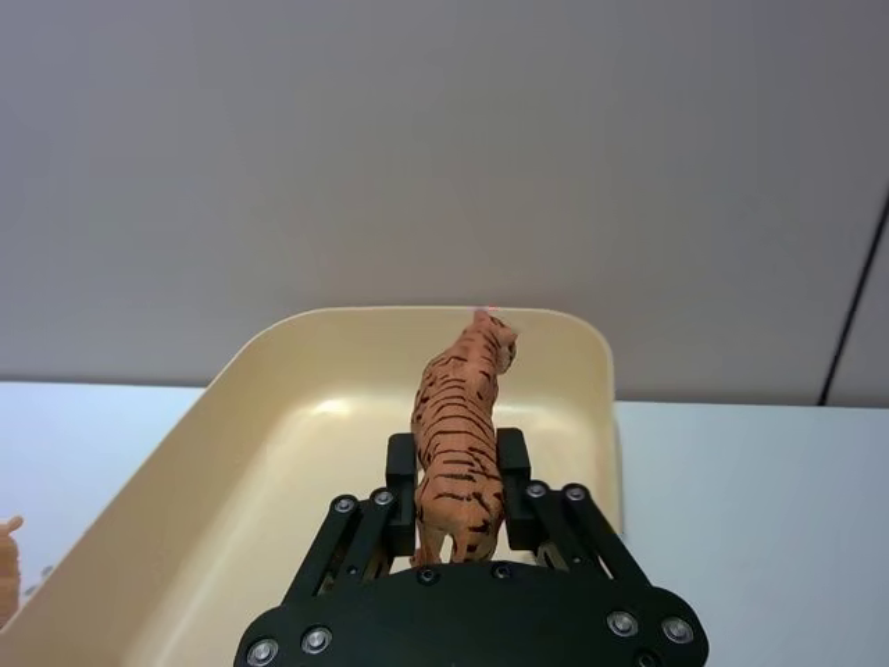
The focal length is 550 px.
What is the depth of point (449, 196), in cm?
32.8
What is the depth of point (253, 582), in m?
0.323
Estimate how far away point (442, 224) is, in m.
0.342
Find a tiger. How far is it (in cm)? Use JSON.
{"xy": [459, 496], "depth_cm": 14.6}
